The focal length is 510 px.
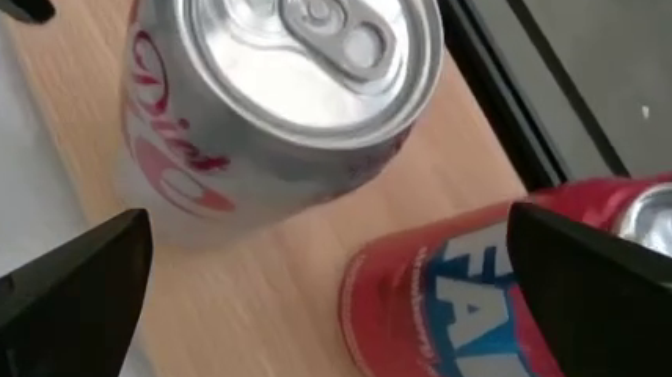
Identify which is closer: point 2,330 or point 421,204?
point 2,330

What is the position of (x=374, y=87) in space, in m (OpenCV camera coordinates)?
(0.007, -0.021, 0.103)

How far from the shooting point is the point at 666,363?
0.075 m

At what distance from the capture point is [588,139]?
1.699m

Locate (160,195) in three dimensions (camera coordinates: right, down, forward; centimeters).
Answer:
(-4.7, 0.2, 13.2)

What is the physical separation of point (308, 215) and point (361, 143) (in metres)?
0.126

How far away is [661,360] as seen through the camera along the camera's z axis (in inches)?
2.97

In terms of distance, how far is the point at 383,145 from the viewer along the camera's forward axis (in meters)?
0.102

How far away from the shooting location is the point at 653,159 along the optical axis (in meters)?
1.811

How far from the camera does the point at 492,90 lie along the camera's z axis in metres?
0.332

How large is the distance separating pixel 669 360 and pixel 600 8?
7.119 feet

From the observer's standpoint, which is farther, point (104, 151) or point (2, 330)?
point (104, 151)

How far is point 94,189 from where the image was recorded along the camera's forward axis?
0.186m

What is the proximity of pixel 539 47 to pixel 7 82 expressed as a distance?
5.775 feet

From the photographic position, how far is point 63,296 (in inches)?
2.67

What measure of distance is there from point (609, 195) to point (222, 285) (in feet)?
0.445

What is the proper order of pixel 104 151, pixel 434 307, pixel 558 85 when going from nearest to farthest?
pixel 434 307
pixel 104 151
pixel 558 85

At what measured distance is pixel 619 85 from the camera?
6.021 feet

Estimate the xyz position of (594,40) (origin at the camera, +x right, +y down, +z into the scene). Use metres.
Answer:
(0.904, -0.528, 1.848)

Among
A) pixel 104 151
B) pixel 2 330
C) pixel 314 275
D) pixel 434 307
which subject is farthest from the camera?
pixel 314 275

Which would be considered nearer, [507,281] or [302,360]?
[507,281]

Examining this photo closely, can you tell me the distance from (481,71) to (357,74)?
25.4 cm

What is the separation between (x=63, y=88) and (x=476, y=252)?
0.164m
